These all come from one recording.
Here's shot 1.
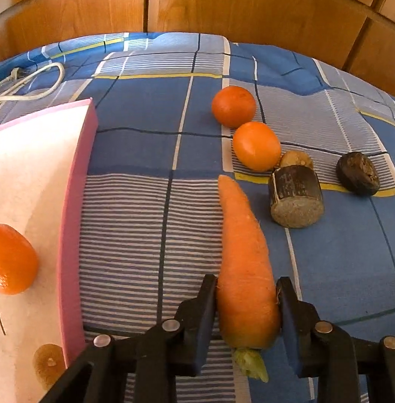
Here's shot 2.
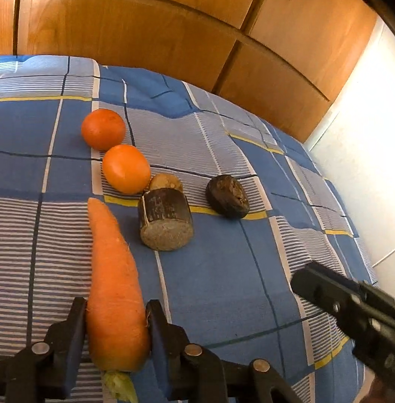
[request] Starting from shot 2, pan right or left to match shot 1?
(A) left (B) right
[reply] (A)
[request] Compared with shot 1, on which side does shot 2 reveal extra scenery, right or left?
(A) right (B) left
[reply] (A)
